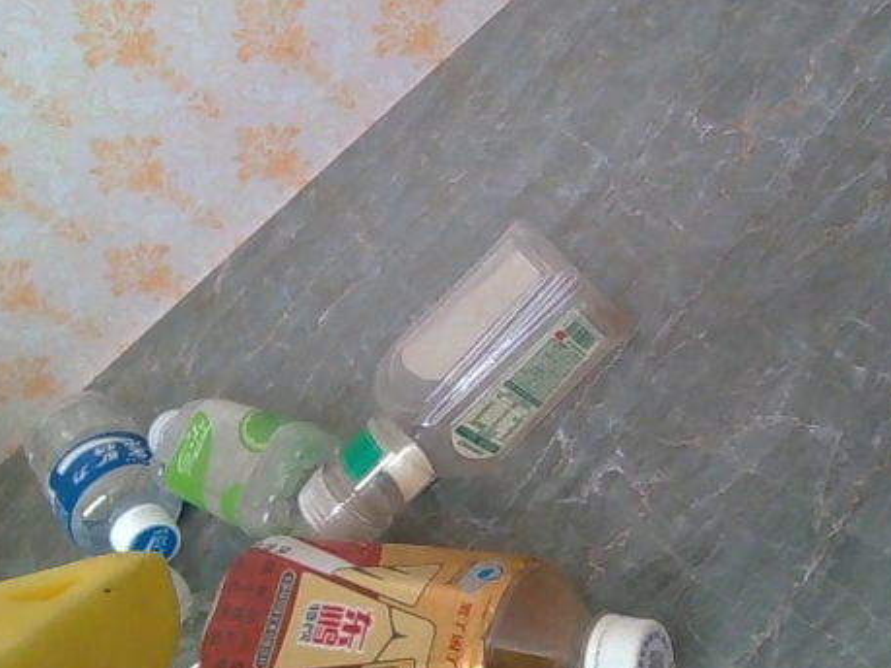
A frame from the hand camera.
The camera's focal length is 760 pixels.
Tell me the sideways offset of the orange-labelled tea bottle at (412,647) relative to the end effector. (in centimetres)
left by 4.6 centimetres
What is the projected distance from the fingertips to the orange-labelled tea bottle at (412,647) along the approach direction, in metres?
approx. 0.102 metres
